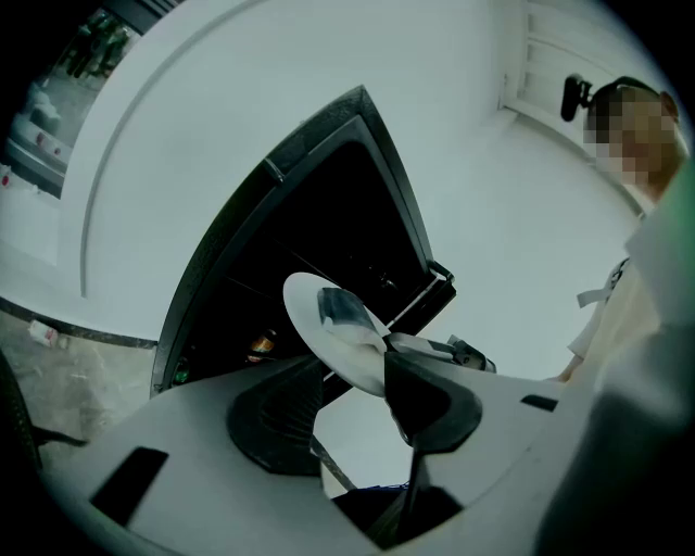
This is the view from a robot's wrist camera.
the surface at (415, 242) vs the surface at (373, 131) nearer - the surface at (373, 131)
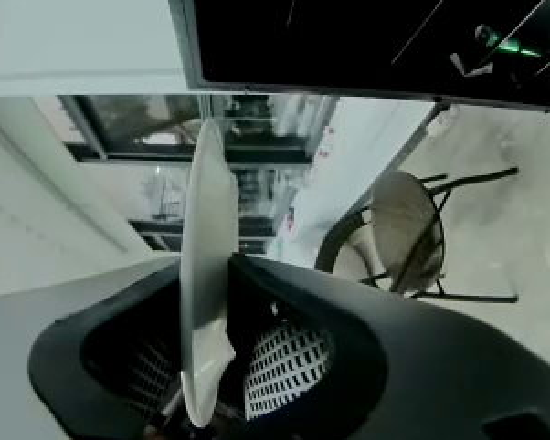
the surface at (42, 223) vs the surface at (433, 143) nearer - the surface at (433, 143)
